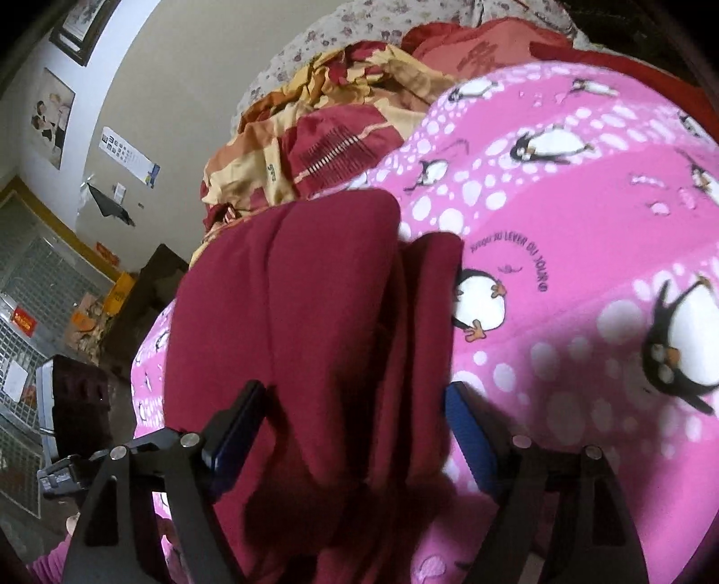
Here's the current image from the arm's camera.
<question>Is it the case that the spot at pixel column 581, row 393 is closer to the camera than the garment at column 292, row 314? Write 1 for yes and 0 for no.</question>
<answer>1</answer>
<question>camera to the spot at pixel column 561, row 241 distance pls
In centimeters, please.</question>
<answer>8.9</answer>
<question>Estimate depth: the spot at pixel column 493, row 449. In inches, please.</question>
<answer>2.6</answer>
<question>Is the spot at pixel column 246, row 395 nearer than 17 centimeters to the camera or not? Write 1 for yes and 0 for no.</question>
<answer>1</answer>
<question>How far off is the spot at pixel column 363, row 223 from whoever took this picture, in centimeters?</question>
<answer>10.9</answer>
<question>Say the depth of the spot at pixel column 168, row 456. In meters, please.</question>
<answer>0.059</answer>
